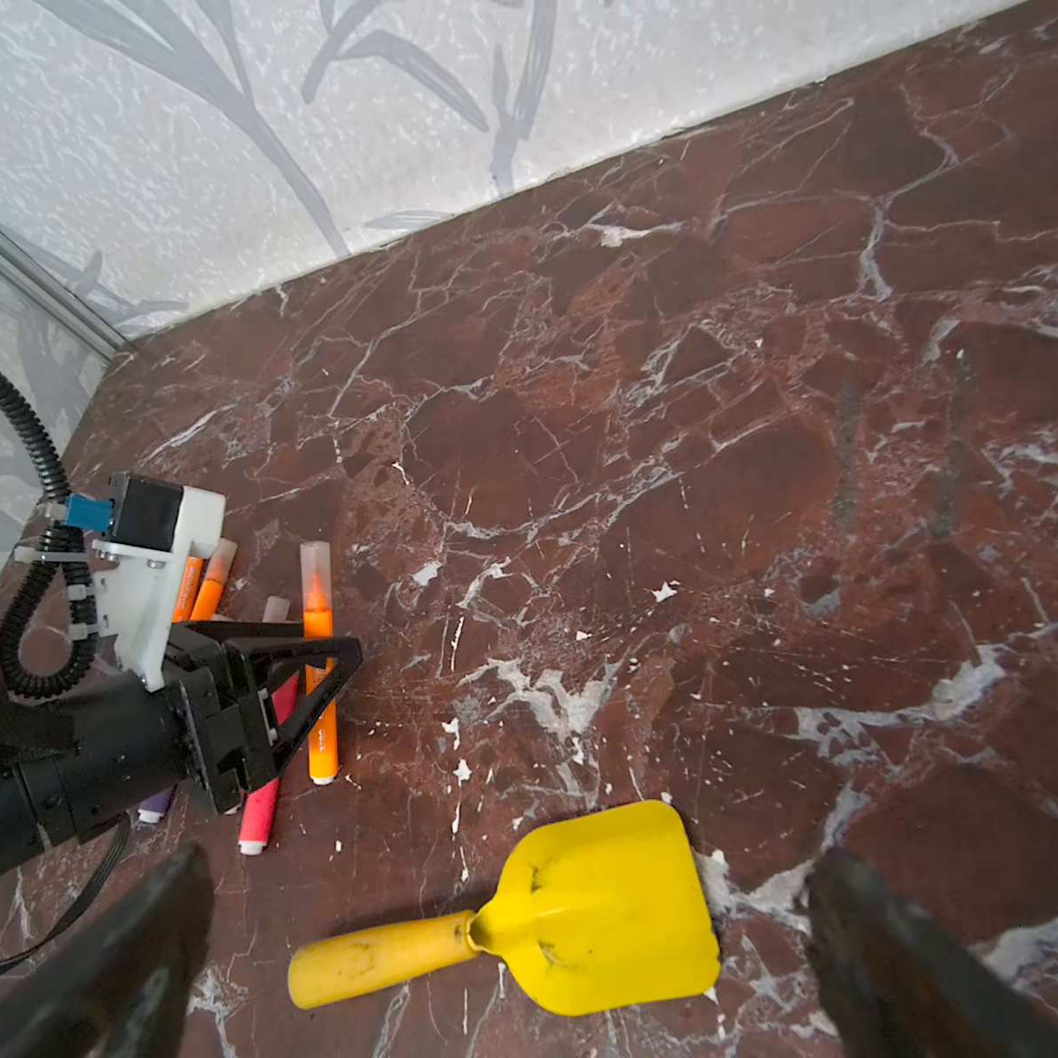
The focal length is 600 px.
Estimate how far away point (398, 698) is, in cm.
36.3
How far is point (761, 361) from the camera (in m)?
0.36
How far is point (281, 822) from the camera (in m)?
0.36
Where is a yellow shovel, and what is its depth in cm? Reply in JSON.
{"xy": [593, 897], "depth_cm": 25.1}
